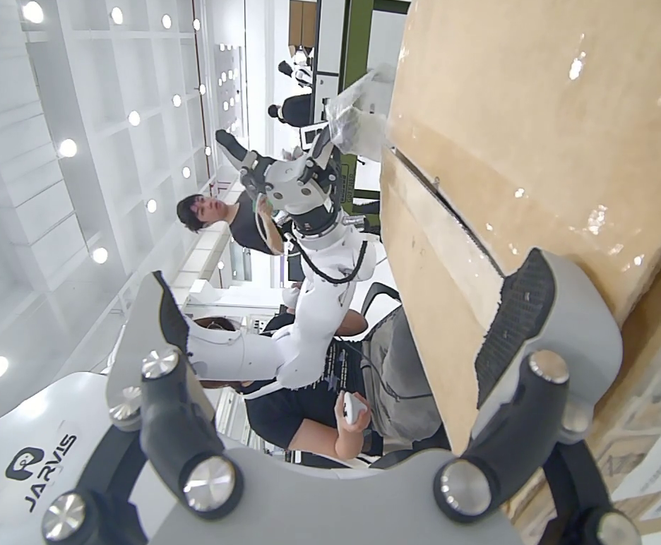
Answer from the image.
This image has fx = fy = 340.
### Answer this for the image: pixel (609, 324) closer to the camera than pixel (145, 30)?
yep

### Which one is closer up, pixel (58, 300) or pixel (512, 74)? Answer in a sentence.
Pretty sure it's pixel (512, 74).

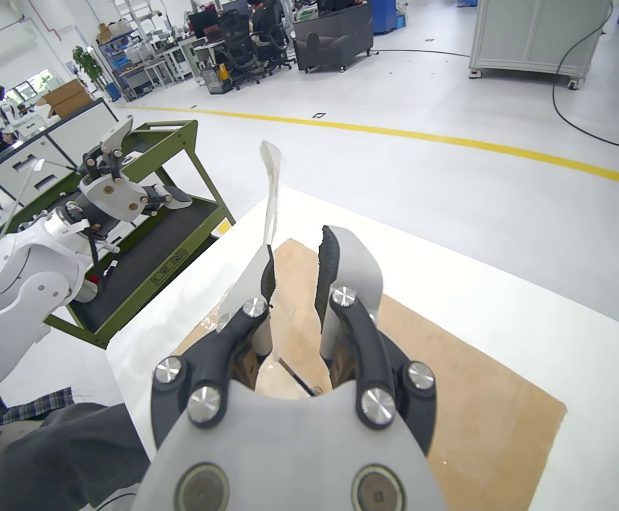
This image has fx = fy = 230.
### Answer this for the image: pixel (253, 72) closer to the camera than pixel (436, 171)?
nope

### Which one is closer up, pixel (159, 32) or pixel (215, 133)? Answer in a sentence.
Pretty sure it's pixel (215, 133).

